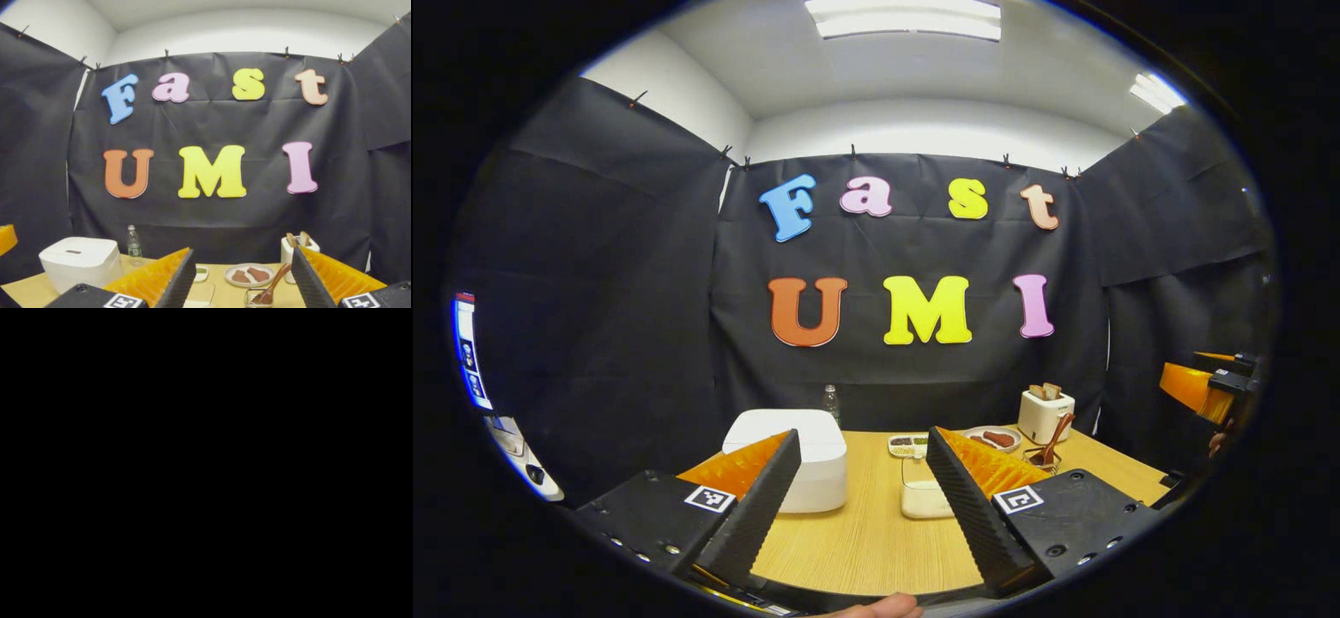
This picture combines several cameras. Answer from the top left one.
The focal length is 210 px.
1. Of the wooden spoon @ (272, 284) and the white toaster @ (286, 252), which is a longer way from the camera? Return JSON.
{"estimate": "white toaster"}
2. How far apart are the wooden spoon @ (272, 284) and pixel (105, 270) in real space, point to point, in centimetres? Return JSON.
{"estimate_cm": 47.6}
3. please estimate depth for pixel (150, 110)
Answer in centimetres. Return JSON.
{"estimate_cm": 119.6}
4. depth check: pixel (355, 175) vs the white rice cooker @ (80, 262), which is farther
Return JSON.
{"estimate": "pixel (355, 175)"}
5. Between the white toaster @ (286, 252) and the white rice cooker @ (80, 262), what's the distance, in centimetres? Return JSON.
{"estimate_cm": 67.6}
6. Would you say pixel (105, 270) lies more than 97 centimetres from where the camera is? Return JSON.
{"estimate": false}
